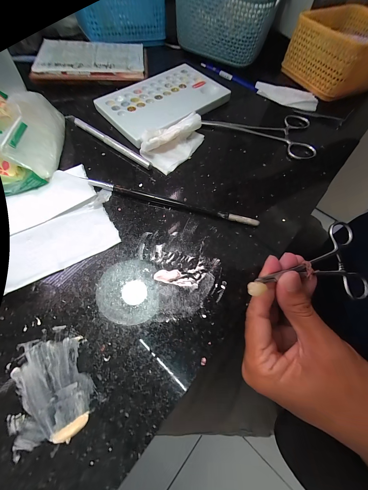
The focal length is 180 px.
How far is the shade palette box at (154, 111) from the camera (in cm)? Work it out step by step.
Opposite edges: (94, 103), (230, 93)
Physical size: about 17.6 cm
Apparent size = sqrt((230 - 94)^2 + (103 - 93)^2) = 136 px
Distance = focal length * physical size / apparent size = 180 * 17.6 / 136 = 23.3 cm
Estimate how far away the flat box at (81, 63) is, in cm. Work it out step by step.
Opposite edges: (31, 65), (146, 67)
Physical size: about 17.0 cm
Apparent size = sqrt((146 - 31)^2 + (67 - 65)^2) = 115 px
Distance = focal length * physical size / apparent size = 180 * 17.0 / 115 = 26.6 cm
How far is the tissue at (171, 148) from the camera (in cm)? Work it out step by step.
Opposite edges: (146, 160), (201, 116)
Physical size: about 7.7 cm
Apparent size = sqrt((201 - 146)^2 + (160 - 116)^2) = 70 px
Distance = focal length * physical size / apparent size = 180 * 7.7 / 70 = 19.8 cm
